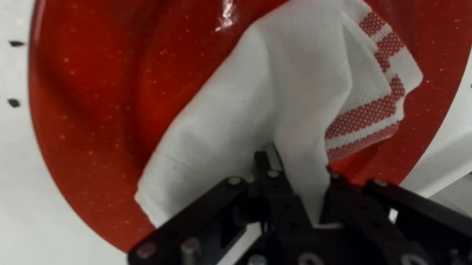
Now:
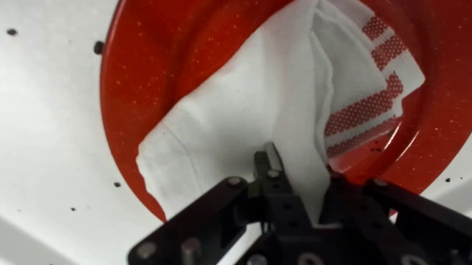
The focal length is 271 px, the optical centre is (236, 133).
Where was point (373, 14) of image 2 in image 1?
moved
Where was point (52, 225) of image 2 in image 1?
out of view
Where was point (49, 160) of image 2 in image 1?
out of view
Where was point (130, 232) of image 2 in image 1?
[29, 191]
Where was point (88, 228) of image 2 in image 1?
out of view
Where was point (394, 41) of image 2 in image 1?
moved
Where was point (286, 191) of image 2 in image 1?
on the gripper
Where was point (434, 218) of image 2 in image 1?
on the gripper
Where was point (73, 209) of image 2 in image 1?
out of view
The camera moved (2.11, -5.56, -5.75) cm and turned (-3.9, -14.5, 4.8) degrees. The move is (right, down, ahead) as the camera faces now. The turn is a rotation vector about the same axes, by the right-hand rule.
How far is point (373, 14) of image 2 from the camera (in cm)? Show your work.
Match in image 1: it moved, so can't triangulate
Depth ≈ 15.4 cm
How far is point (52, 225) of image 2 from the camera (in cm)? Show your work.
Match in image 1: out of view, so can't triangulate
Depth ≈ 21.5 cm
